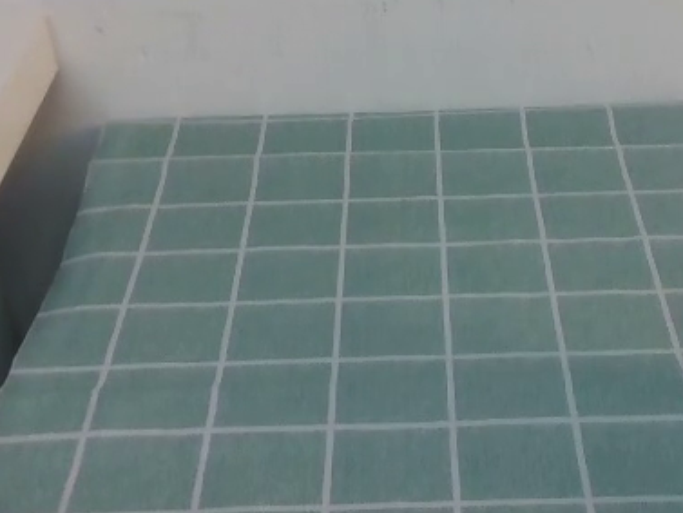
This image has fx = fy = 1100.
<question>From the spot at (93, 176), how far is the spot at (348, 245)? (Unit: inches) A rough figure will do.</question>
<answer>6 inches.</answer>
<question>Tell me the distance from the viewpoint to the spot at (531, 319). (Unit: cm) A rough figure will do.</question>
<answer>46 centimeters.</answer>
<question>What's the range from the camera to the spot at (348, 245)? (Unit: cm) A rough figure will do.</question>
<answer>52 centimeters.</answer>
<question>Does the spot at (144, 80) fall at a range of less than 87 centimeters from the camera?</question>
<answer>Yes.</answer>
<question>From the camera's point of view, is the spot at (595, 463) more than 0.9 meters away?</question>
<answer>No.</answer>
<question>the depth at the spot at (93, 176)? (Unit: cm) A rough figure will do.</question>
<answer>58 centimeters.</answer>
